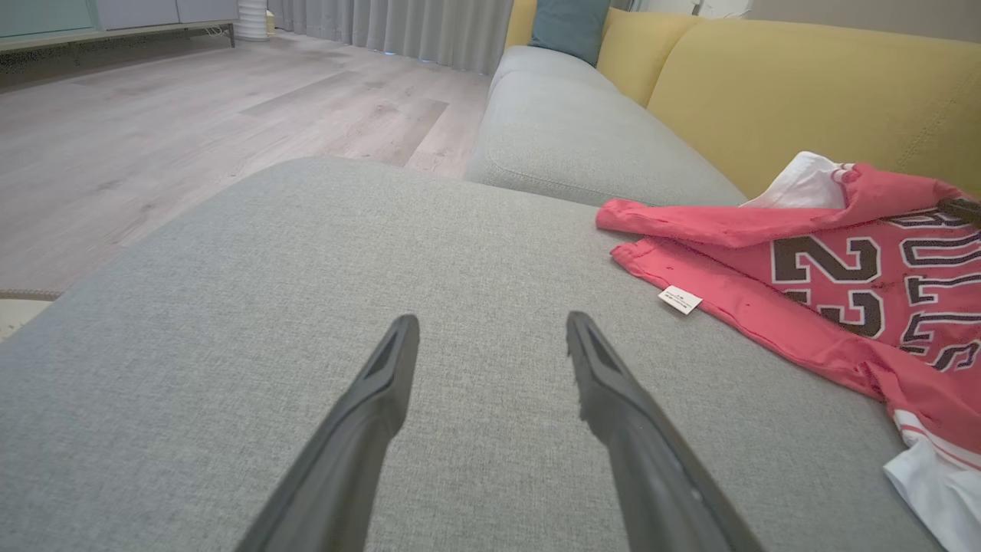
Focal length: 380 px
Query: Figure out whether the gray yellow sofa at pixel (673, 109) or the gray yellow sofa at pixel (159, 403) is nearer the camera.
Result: the gray yellow sofa at pixel (159, 403)
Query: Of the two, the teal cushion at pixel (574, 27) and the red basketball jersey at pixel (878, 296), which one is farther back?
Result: The teal cushion is the farther one.
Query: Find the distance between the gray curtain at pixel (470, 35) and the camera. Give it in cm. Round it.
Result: Looks like 318 cm.
